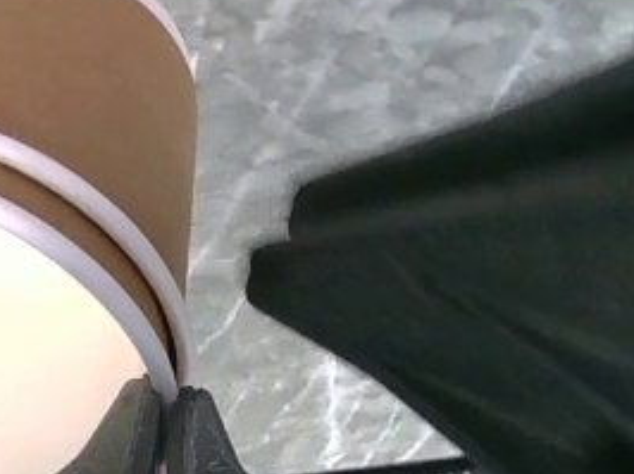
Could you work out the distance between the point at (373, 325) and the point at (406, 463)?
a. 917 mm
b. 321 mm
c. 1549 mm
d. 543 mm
b. 321 mm
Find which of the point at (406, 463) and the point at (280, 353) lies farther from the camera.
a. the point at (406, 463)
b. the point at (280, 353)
a. the point at (406, 463)
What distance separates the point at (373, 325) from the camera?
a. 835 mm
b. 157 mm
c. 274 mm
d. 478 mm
b. 157 mm
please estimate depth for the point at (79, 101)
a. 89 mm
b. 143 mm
b. 143 mm
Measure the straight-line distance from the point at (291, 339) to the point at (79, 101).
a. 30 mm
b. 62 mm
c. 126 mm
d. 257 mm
d. 257 mm
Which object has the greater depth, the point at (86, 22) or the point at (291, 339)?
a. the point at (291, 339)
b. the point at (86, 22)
a. the point at (291, 339)
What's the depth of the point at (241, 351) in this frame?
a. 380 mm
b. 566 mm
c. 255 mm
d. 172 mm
a. 380 mm
